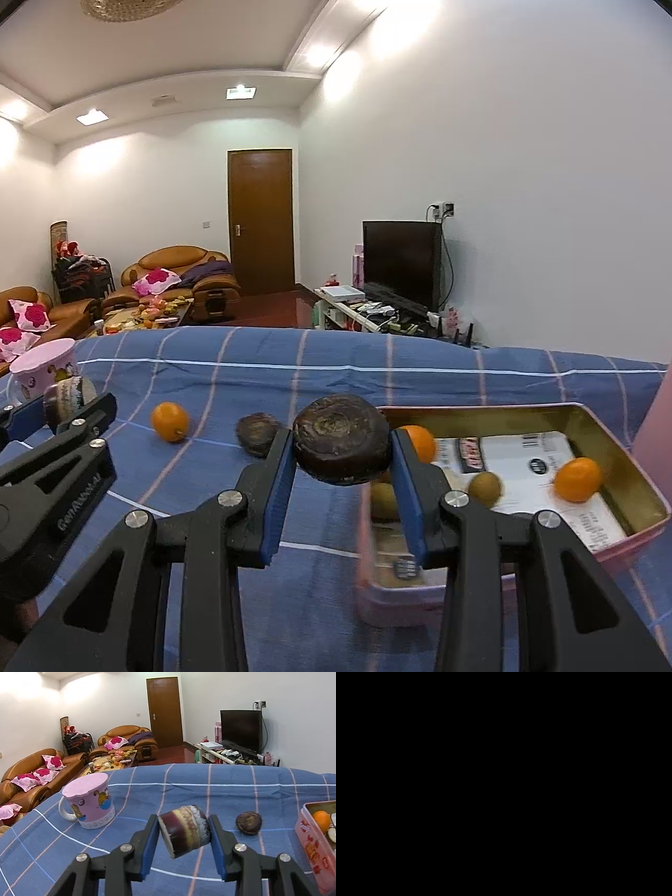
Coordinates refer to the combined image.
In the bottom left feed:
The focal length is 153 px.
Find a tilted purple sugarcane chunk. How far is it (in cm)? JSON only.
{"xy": [184, 830], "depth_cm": 9.4}
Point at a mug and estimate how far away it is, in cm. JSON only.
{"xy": [90, 804], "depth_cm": 23.0}
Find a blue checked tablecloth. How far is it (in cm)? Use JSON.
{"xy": [237, 789], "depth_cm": 27.2}
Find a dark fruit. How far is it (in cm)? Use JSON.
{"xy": [248, 822], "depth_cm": 21.1}
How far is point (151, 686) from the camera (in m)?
3.580
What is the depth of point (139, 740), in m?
3.299
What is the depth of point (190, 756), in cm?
340.9
